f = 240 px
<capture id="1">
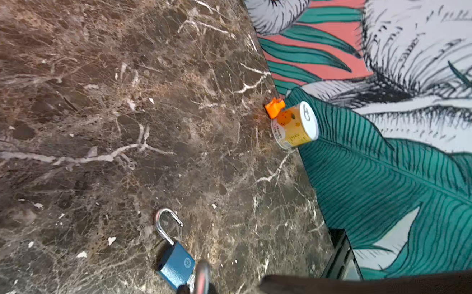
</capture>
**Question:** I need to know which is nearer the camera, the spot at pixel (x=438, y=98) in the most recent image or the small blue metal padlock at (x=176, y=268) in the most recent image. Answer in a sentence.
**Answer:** Between the spot at pixel (x=438, y=98) in the most recent image and the small blue metal padlock at (x=176, y=268) in the most recent image, the one that comes first in depth is the small blue metal padlock at (x=176, y=268) in the most recent image.

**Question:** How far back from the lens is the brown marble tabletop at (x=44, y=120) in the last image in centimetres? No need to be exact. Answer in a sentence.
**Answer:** The camera sees the brown marble tabletop at (x=44, y=120) in the last image at a depth of 20 cm.

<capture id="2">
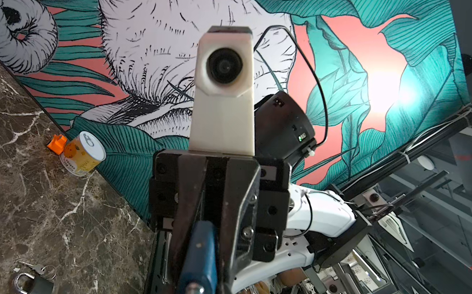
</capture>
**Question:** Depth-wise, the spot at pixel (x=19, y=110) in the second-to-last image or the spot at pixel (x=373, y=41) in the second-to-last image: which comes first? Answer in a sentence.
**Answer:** Depth-wise, of the spot at pixel (x=19, y=110) in the second-to-last image and the spot at pixel (x=373, y=41) in the second-to-last image, the nearer is the spot at pixel (x=19, y=110) in the second-to-last image.

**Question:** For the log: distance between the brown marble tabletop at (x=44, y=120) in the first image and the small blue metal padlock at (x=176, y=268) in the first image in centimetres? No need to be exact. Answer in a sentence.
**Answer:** The small blue metal padlock at (x=176, y=268) in the first image lies at a distance from the brown marble tabletop at (x=44, y=120) in the first image of about 19 cm.

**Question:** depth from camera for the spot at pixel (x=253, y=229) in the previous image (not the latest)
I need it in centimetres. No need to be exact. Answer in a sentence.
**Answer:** Looking through the camera, the spot at pixel (x=253, y=229) in the previous image (not the latest) is about 39 cm away.

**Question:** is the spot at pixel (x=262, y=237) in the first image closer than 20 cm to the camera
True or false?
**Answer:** False.

